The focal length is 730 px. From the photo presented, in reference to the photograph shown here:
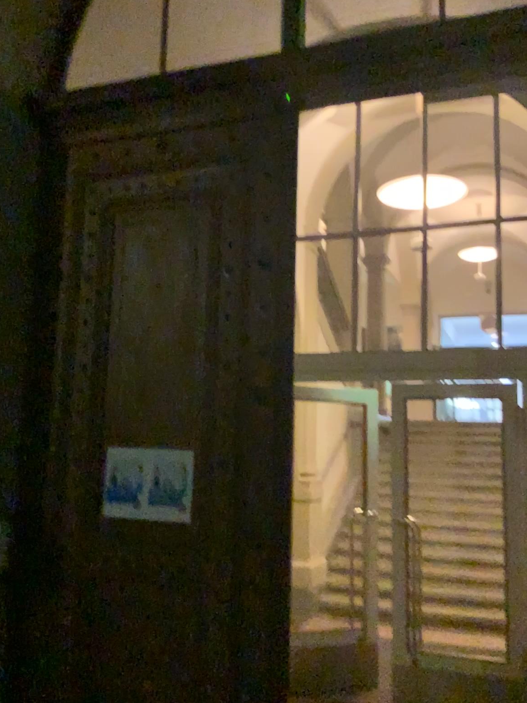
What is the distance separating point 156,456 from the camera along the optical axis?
3.14 meters

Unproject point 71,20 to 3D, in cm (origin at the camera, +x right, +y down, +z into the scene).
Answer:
(-94, -161, 351)

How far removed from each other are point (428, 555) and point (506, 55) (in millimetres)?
3304

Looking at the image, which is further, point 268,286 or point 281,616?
point 268,286

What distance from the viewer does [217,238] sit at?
316 centimetres

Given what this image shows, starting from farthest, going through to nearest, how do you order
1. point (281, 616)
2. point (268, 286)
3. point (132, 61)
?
point (132, 61), point (268, 286), point (281, 616)

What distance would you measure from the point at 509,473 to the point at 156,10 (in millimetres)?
3551

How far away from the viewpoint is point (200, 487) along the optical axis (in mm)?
3033

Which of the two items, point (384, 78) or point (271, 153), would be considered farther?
point (271, 153)

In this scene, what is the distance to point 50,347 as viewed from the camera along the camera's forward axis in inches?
132

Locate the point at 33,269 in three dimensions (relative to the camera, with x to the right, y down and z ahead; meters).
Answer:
(-1.07, -0.38, 3.35)

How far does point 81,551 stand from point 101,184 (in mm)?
1681

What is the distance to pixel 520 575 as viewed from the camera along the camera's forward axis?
469cm

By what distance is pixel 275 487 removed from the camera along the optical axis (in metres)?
2.91

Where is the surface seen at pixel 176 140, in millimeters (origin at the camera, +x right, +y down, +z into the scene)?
(-392, -955, 3267)

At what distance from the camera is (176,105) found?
3.25 meters

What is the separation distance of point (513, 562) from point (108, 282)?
124 inches

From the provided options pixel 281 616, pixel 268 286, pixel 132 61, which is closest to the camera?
pixel 281 616

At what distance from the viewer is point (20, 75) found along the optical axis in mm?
3281

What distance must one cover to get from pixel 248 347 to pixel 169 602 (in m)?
1.10

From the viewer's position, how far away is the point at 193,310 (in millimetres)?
3167

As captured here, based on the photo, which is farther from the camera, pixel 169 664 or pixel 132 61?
pixel 132 61

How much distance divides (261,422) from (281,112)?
1308 millimetres
